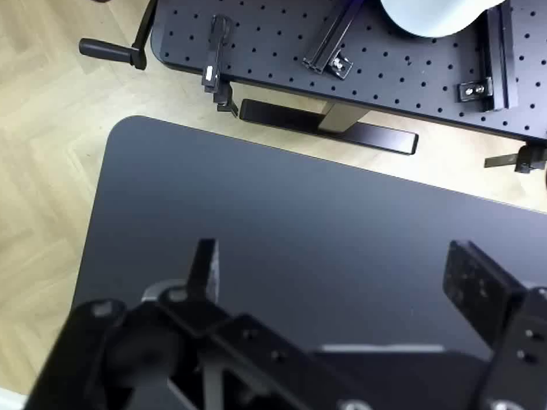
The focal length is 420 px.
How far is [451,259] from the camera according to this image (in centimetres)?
16.0

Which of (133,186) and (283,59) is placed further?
(133,186)

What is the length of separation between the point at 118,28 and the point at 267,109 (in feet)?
2.310

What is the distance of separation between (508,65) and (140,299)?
665 mm

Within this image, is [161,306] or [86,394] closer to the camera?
[86,394]

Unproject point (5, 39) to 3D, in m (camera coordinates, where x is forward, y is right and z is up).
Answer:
(1.457, -0.943, 0.583)

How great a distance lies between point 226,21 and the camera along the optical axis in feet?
1.971

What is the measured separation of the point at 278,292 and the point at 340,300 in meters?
0.106

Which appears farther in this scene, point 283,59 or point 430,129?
point 430,129

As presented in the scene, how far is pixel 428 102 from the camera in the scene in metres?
0.600

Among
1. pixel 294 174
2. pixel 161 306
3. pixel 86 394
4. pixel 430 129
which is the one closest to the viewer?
pixel 86 394

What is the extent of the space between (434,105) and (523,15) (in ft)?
0.539

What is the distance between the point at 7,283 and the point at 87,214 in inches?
15.72

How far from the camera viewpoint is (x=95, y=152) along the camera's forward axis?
1483mm

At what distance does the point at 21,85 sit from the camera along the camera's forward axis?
1469 mm

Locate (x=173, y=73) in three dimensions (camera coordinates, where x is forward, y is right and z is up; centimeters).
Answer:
(146.5, -34.9, 45.7)

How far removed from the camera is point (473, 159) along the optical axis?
1465mm

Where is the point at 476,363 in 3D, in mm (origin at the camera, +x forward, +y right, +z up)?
(94, 44, -34)

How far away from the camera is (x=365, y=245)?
726mm

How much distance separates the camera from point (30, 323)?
152.1 cm

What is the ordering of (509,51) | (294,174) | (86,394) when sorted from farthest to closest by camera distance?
(294,174) > (509,51) > (86,394)

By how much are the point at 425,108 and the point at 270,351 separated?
0.580 metres

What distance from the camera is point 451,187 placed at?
4.825 feet
